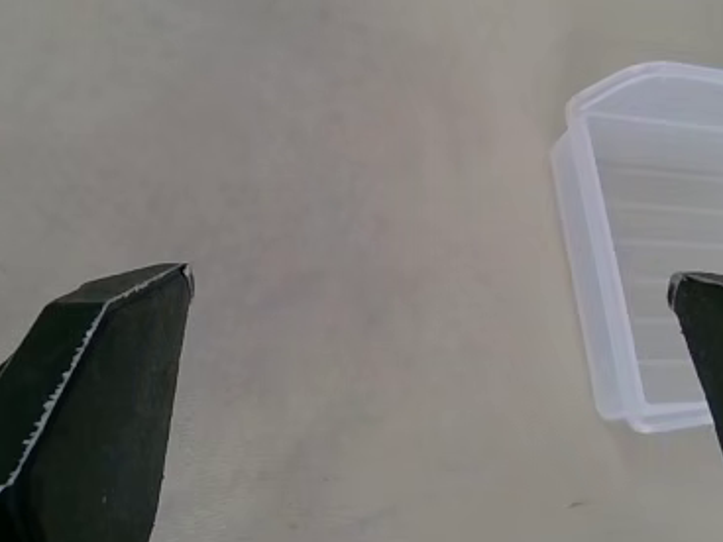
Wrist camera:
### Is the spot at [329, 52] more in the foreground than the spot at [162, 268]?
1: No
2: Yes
1

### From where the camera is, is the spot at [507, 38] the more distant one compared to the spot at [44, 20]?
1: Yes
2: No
1

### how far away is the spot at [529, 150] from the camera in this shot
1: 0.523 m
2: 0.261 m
2

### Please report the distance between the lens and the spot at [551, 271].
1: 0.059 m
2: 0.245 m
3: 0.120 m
2

